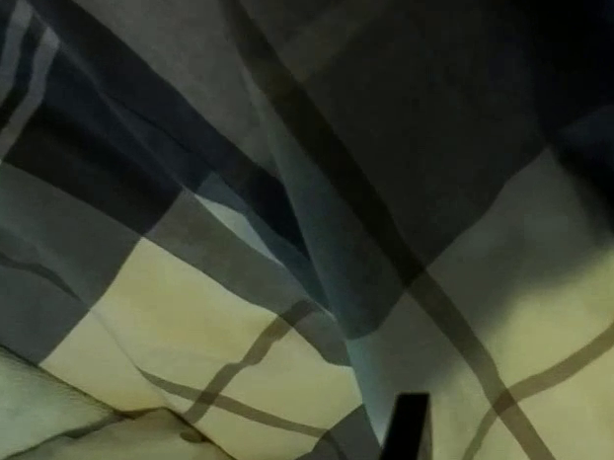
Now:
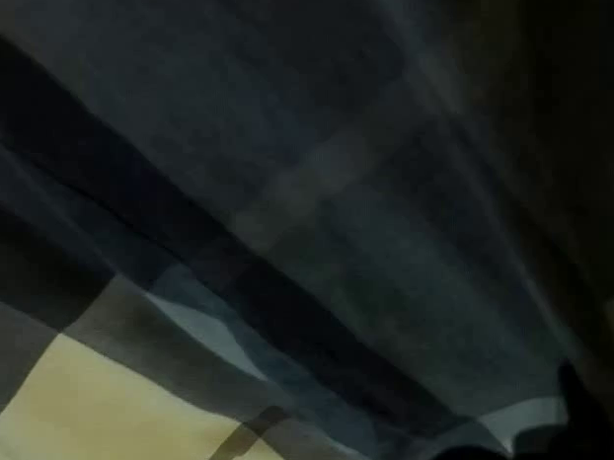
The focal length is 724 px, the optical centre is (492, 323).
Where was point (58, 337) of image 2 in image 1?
[142, 240]
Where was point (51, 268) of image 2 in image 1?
[136, 187]
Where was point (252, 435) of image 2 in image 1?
[286, 325]
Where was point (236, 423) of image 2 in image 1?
[274, 315]
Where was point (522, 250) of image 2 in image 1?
[427, 161]
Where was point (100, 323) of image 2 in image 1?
[171, 229]
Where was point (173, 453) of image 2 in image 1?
[227, 337]
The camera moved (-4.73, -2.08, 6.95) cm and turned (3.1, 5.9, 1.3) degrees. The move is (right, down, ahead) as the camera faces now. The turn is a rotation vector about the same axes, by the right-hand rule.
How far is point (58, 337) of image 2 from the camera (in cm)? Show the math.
In image 1: (142, 240)
Lens distortion: small
With the camera's turn undone = (142, 240) rotated by (-3.1, -5.9, -1.3) degrees = (45, 285)
Disparity in y = 285 - 337 = -52 px
Pixels from centre = 285 - 323 = -38 px
Depth = (focal length · move down - pixels from centre · move ahead) / disparity = (724 · (-2.08) - (-38) · 6.95) / (-52) = (-1505.92 - (-264.1)) / (-52) = -1241.82 / (-52) = 23.9 cm
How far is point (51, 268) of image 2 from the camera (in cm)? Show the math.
In image 1: (136, 187)
Lens distortion: small
With the camera's turn undone = (136, 187) rotated by (-3.1, -5.9, -1.3) degrees = (39, 230)
Disparity in y = 230 - 268 = -38 px
Pixels from centre = 230 - 323 = -93 px
Depth = (focal length · move down - pixels from centre · move ahead) / disparity = (724 · (-2.08) - (-93) · 6.95) / (-38) = (-1505.92 - (-646.35)) / (-38) = -859.57 / (-38) = 22.6 cm
